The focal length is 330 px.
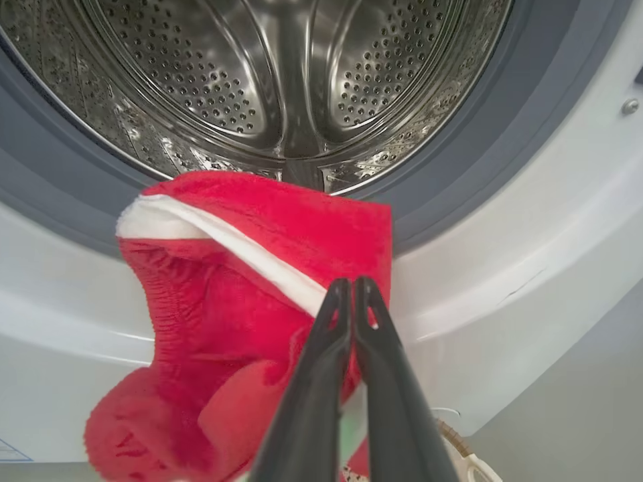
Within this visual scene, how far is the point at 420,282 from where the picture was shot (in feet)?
0.693

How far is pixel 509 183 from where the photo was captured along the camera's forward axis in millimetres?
176

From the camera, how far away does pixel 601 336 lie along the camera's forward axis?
0.206 m

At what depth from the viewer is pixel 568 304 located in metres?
0.198

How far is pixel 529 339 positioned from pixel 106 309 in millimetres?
301

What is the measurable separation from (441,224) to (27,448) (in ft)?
1.496

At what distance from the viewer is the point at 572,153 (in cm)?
16.4

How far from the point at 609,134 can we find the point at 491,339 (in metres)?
0.151

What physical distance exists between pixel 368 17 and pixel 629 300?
42.4 centimetres

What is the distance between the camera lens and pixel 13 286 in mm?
225

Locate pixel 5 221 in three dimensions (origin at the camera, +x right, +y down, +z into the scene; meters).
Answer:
(-0.171, -0.010, 0.183)

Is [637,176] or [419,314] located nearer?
[637,176]

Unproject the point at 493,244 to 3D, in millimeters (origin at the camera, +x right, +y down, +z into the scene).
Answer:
(109, 2, 195)

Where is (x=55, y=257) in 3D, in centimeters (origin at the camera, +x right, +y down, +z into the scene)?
(-15.5, 1.0, 19.7)

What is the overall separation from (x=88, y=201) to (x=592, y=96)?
27.8 cm

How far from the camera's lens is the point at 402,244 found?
20.0cm

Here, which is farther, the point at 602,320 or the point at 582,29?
the point at 602,320

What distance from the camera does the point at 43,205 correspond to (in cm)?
18.5

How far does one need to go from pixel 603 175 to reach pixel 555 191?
27mm

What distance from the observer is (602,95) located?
0.146m
